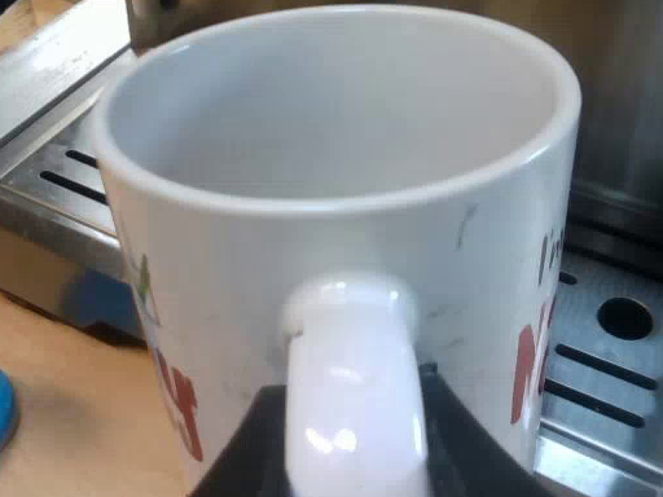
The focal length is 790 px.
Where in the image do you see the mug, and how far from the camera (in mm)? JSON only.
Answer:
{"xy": [337, 177], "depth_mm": 178}

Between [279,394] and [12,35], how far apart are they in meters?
0.40

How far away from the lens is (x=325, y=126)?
0.568 ft

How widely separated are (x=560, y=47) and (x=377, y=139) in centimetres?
13.7

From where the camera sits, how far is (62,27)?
1.477 feet

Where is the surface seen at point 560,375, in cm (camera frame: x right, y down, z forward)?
(7.8, 4.4, 27.0)

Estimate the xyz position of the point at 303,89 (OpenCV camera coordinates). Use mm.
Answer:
(-6, -34, 170)

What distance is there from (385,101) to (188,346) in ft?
0.24

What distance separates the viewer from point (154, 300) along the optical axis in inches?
4.96

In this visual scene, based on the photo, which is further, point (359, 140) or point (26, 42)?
point (26, 42)

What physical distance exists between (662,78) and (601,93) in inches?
0.85

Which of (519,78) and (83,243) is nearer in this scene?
(519,78)

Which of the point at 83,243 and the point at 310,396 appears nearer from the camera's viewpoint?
the point at 310,396

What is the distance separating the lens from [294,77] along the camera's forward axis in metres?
0.17

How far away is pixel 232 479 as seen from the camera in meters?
0.08

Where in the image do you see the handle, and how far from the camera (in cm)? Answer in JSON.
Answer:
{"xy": [350, 410], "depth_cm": 9.2}

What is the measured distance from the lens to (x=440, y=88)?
0.16 meters

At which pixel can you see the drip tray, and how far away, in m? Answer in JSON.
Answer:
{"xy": [635, 359], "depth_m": 0.275}

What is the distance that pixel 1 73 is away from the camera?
16.57 inches

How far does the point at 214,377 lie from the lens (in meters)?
0.13
